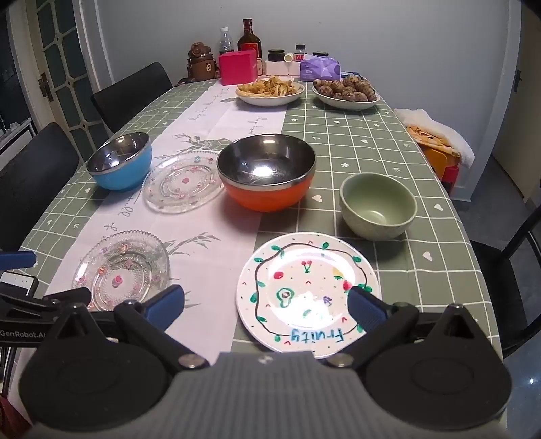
what's the real distance the green bowl at (x=377, y=206) to the point at (x=182, y=164)
Report lengths in centimetres. Answer: 34.9 cm
Quick one: depth of the pink box? Report lengths in centimetres. Answer: 78.6 cm
Say the depth of the checked tablecloth at (x=423, y=270). Report lengths in centimetres. Answer: 26.8 cm
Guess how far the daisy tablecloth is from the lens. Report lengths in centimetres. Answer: not in the image
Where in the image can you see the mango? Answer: not found
Please compare the point at (x=218, y=87) and the point at (x=465, y=196) and say which is nearer to the camera. Answer: the point at (x=218, y=87)
